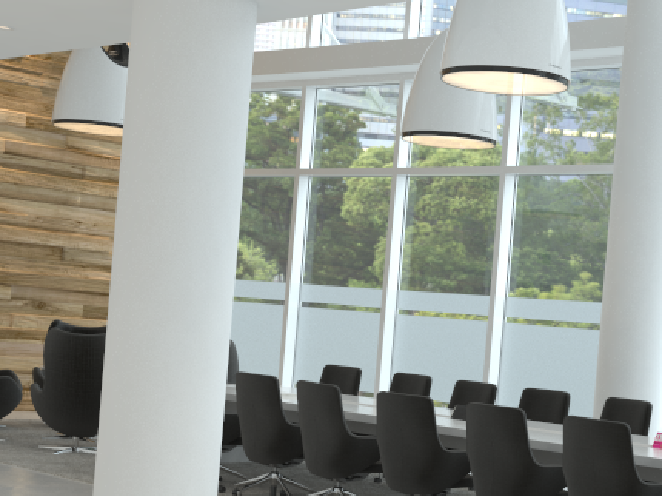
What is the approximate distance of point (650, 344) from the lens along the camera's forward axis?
1243 centimetres

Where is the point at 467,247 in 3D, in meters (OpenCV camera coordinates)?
(1.52, -0.01, 15.15)

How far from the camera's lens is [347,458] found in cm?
938

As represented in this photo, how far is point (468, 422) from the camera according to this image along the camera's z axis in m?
8.60

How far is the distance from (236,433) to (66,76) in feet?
15.3

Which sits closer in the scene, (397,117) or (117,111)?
(117,111)

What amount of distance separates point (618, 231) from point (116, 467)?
6.74 m

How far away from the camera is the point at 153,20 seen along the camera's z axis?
7.31 meters

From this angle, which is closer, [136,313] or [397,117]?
[136,313]

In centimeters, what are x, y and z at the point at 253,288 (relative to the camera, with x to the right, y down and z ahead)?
(-98, 52, 1746)

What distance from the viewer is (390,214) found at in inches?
622

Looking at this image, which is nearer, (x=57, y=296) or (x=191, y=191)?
(x=191, y=191)

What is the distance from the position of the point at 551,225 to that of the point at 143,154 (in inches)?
307

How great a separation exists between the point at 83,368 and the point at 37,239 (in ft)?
15.6

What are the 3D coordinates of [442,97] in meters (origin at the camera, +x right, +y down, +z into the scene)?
(0.98, -1.31, 12.00)

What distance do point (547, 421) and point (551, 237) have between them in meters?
3.51

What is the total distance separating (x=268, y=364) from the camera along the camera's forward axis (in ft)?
56.3

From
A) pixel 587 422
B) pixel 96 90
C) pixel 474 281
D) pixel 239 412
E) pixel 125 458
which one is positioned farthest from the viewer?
pixel 474 281

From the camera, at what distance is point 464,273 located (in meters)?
15.1

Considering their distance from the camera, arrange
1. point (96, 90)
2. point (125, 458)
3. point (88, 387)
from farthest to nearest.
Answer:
point (96, 90)
point (88, 387)
point (125, 458)

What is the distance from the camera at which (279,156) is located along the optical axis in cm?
1737

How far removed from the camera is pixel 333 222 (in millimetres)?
16638

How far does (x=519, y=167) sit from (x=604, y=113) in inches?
43.2
